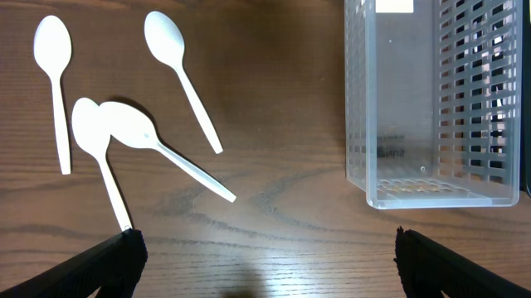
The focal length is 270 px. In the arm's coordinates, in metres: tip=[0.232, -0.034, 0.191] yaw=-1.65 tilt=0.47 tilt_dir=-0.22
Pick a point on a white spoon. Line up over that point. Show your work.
White spoon: pixel (52, 45)
Going straight down, the gripper lands at: (252, 180)
Offset right in the image ≈ -0.213 m
Offset up in the image ≈ 0.142 m
Image right, in the arm's axes = (cos(yaw), sin(yaw)) = (cos(-1.65), sin(-1.65)) = (-0.079, -0.997)
Image up, in the arm's axes = (-sin(yaw), cos(yaw)) = (0.997, -0.079)
Move = offset right × image right + offset up × image up = -0.213 × (-0.079, -0.997) + 0.142 × (0.997, -0.079) = (0.158, 0.201) m
New position = tip + move = (0.232, -0.034) + (0.158, 0.201) = (0.390, 0.167) m
Distance to move = √(0.158² + 0.201²) = 0.256 m
Lined up before moving (within 0.02 m)? 0.256 ≥ 0.02, so no
